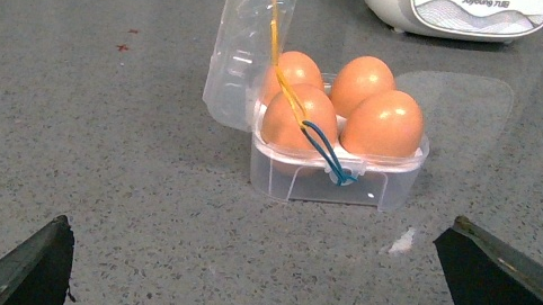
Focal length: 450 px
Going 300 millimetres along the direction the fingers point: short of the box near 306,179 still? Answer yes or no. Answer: No.
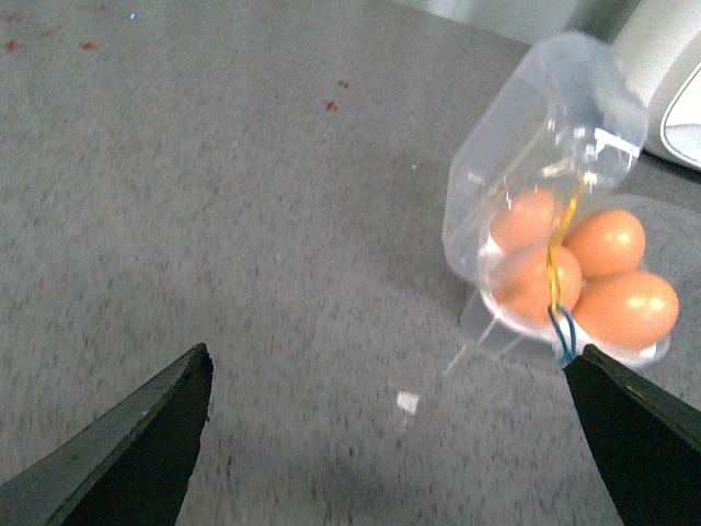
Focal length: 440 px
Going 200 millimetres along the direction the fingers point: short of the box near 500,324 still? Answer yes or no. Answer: No.
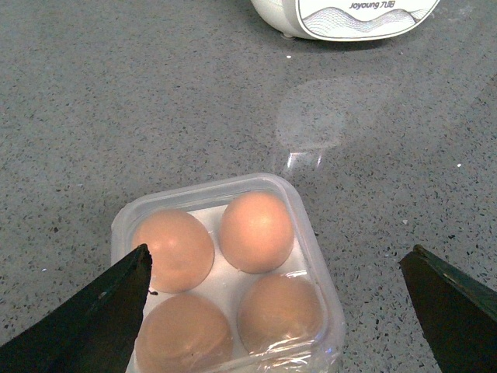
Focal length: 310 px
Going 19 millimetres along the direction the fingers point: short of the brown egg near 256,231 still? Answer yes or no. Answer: Yes.
